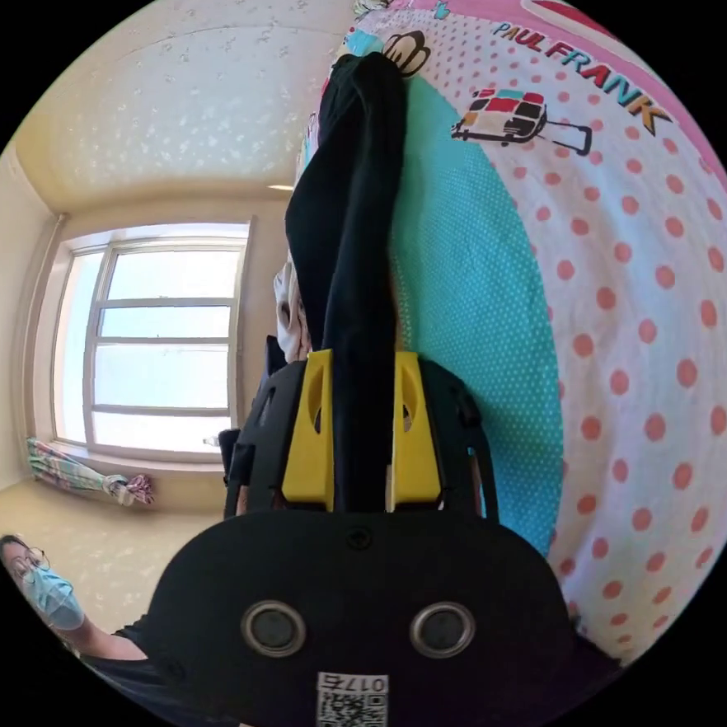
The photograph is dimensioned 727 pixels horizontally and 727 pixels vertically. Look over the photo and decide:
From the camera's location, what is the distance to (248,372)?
4.406 feet

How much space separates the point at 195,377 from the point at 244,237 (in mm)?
1132

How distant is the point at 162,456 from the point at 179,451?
0.472 feet

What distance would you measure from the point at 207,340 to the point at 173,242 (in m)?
0.91

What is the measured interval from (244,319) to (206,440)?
854mm

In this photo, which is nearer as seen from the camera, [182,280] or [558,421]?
[558,421]

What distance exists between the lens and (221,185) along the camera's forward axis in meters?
1.21

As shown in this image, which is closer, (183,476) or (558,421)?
(558,421)

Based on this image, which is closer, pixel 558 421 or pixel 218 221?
pixel 558 421

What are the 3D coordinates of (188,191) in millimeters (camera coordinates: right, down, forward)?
(-1346, -1318, 1147)

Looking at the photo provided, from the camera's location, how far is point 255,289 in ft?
4.50

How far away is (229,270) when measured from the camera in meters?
1.55

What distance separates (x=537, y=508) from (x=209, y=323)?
6.137ft

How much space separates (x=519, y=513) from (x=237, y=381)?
4.970 feet

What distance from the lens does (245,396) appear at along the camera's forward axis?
52.34 inches

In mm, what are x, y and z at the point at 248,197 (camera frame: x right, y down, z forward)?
(-887, -1282, 1368)

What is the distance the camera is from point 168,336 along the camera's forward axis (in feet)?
4.29

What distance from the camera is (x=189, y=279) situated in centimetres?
140.7

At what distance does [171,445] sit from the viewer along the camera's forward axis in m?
1.24

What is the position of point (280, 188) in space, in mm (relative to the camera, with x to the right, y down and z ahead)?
(-630, -1335, 1386)

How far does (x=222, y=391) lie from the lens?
1.45 m
